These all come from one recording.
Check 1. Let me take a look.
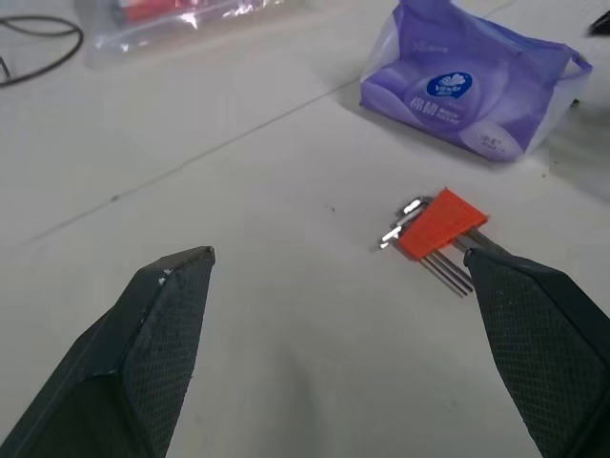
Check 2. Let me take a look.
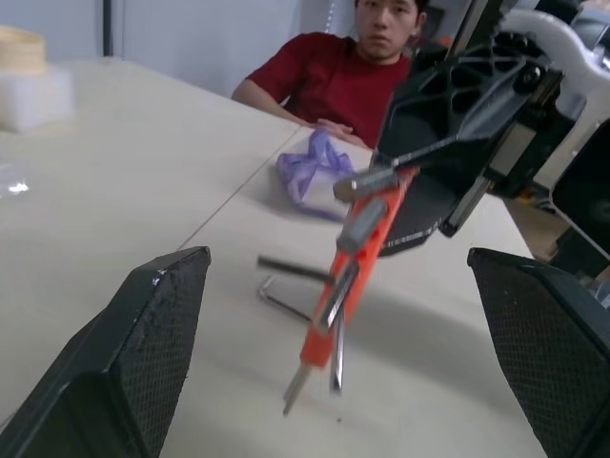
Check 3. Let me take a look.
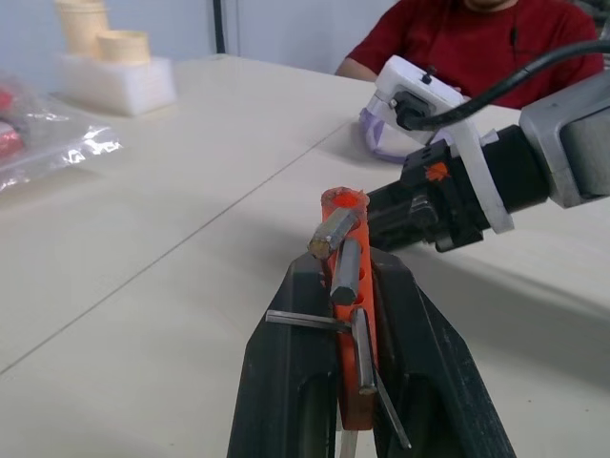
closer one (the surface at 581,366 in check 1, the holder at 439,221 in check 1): The surface at 581,366 in check 1.
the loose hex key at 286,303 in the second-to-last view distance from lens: 0.285 metres.
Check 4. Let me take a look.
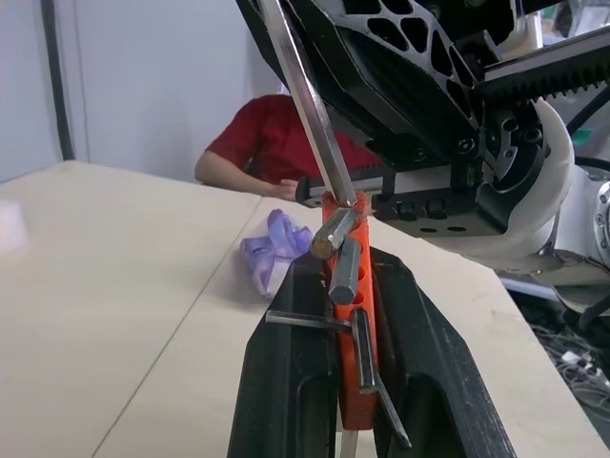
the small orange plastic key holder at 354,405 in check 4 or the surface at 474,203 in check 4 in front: The small orange plastic key holder at 354,405 in check 4.
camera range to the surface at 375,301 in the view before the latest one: 0.073 metres.
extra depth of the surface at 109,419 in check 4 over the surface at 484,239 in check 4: 0.125 metres.
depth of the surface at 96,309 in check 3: 0.210 metres.
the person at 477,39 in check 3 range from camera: 0.840 metres.
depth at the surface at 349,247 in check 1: 0.202 metres.
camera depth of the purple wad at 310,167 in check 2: 0.390 metres.
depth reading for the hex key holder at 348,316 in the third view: 0.066 metres.
